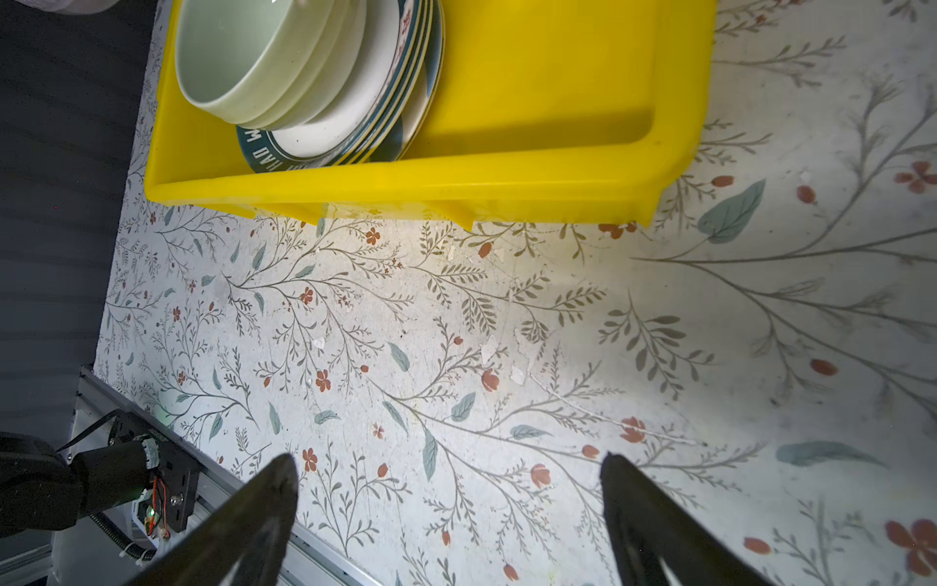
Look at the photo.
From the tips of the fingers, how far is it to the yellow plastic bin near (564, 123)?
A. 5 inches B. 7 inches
B.

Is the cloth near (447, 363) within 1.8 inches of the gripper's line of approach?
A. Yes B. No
B.

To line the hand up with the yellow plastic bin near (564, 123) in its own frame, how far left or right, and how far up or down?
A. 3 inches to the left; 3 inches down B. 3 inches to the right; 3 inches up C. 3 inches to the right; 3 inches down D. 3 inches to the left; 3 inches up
B.

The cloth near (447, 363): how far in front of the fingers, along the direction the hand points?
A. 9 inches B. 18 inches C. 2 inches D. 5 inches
D.

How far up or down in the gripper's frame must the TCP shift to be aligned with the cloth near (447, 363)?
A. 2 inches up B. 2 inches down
B.

